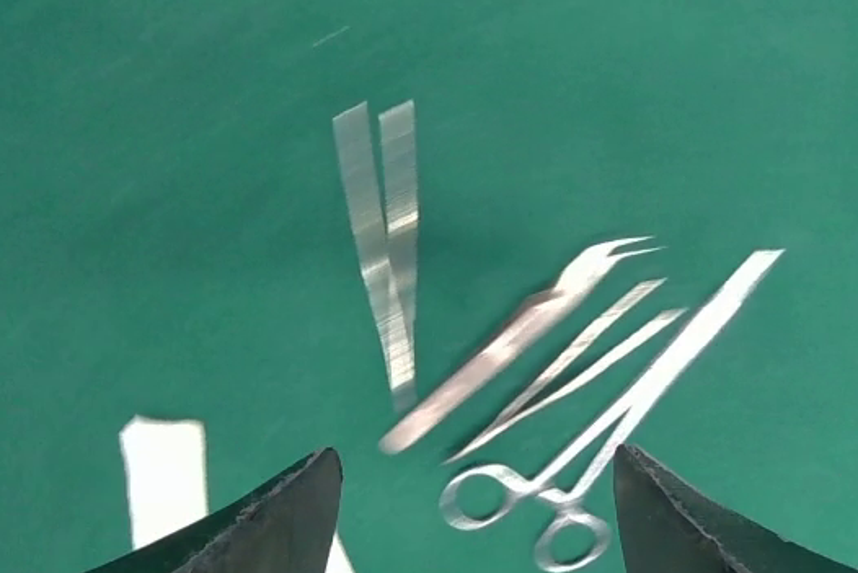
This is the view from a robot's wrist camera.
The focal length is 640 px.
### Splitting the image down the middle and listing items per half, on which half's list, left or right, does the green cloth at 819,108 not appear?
left

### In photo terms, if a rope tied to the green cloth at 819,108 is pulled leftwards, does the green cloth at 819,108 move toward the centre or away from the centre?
toward the centre

